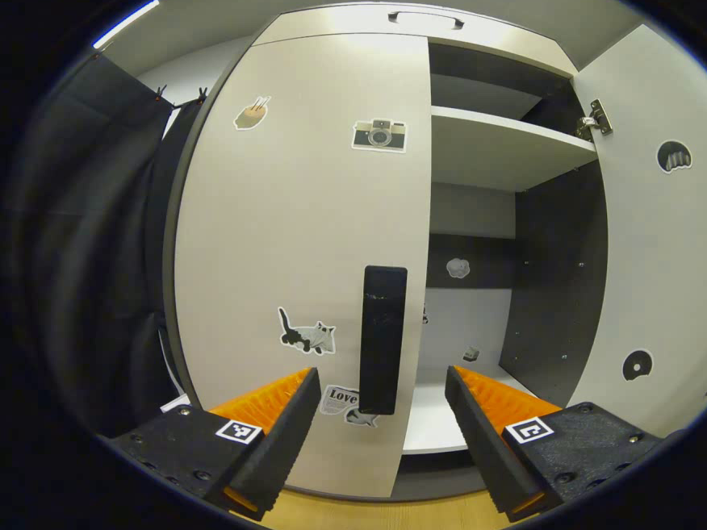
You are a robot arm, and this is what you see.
What would you say the width of the black handle located at 384,278 is?
Answer:
3.0 centimeters.
Checking: how far is the black handle located at 384,278 from my camera right now?
Answer:
17.9 centimeters.
